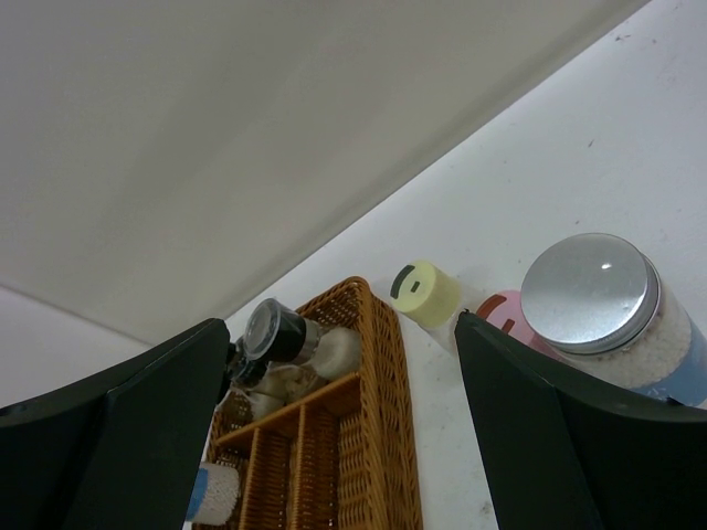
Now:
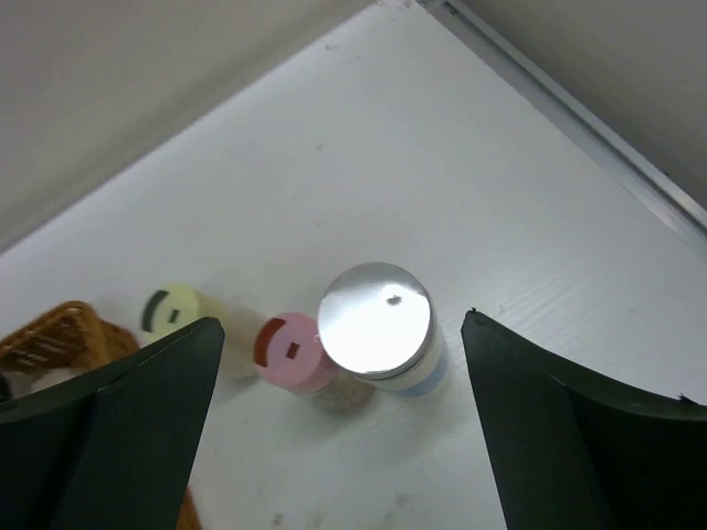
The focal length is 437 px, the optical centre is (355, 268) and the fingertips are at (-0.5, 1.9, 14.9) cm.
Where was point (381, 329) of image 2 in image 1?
[585, 301]
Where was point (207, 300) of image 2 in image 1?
[442, 276]
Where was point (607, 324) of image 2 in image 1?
out of view
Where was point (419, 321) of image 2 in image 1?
[631, 295]
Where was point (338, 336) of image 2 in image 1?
[540, 307]
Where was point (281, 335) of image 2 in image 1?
[499, 310]
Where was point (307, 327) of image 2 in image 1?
[518, 303]
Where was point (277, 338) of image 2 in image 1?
[496, 313]
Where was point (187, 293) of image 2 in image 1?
[428, 268]
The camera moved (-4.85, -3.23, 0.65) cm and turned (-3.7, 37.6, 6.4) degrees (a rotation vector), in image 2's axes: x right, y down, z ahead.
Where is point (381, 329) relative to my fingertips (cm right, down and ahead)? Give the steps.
Match in image 1: (585, 301)
Lens distortion: small
Without the rotation = (585, 301) rotated by (3.7, -37.6, -6.4) degrees = (280, 262)
Disparity in x = 280 - 381 = -101 px
Pixels from centre = 280 - 355 = -75 px
Depth = (focal length * move right - pixels from centre * move ahead) / disparity = (437 * (-4.85) - (-75) * 0.65) / (-101) = (-2119.45 - (-48.75)) / (-101) = -2070.7 / (-101) = 20.5 cm
Right of the camera = (x - centre x) * depth / focal length = (381 - 355) * 20.5 / 437 = 1.2 cm
Down from the camera = (y - centre y) * depth / focal length = (329 - 268) * 20.5 / 437 = 2.9 cm
From the fingertips = (right, down, depth) - fingertips = (1.2, 2.9, 20.5) - (-0.5, 1.9, 14.9) = (1.7, 1.0, 5.6) cm
Between the fingers? no
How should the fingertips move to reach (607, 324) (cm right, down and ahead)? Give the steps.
Match in image 1: out of view, so can't triangulate
Depth by eye ~ 32.0 cm
Right of the camera ~ 18.7 cm
Down from the camera ~ 4.1 cm
From the fingertips = (right, down, depth) - fingertips = (18.7, 4.1, 32.0) - (-0.5, 1.9, 14.9) = (19.2, 2.2, 17.1) cm
Between the fingers? no
